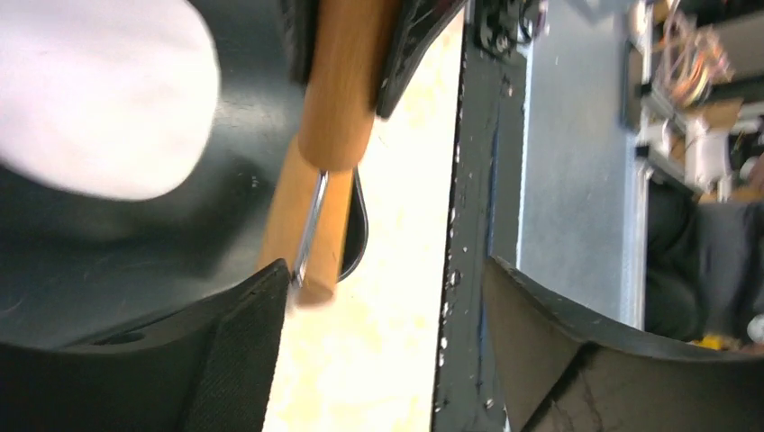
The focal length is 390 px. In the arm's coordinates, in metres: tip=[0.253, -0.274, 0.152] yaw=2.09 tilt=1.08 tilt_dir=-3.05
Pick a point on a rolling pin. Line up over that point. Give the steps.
Rolling pin: pixel (306, 224)
Going straight down, the gripper lands at: (334, 261)
Error right in the image ≈ -0.017 m
Error up in the image ≈ 0.017 m
Image right, in the arm's axes = (cos(yaw), sin(yaw)) = (cos(2.09), sin(2.09)) = (-0.496, 0.868)
Image up, in the arm's axes = (-sin(yaw), cos(yaw)) = (-0.868, -0.496)
Move = error right * image right + error up * image up = -0.017 * (-0.496, 0.868) + 0.017 * (-0.868, -0.496) = (-0.006, -0.023) m
Target = tip + move = (0.253, -0.274) + (-0.006, -0.023) = (0.247, -0.297) m
Distance to move = sqrt((-0.006)^2 + (-0.023)^2) = 0.024 m
Lined up already (within 0.02 m)? 0.024 >= 0.02, so no
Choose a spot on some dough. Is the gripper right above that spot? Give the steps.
Dough: pixel (110, 74)
Going straight down, the gripper lands at: (334, 261)
Error right in the image ≈ -0.087 m
Error up in the image ≈ 0.094 m
Image right, in the arm's axes = (cos(yaw), sin(yaw)) = (cos(2.09), sin(2.09)) = (-0.496, 0.868)
Image up, in the arm's axes = (-sin(yaw), cos(yaw)) = (-0.868, -0.496)
Move = error right * image right + error up * image up = -0.087 * (-0.496, 0.868) + 0.094 * (-0.868, -0.496) = (-0.038, -0.122) m
Target = tip + move = (0.253, -0.274) + (-0.038, -0.122) = (0.215, -0.396) m
Distance to move = sqrt((-0.038)^2 + (-0.122)^2) = 0.128 m
Lined up (within 0.02 m)? 0.128 >= 0.02, so no
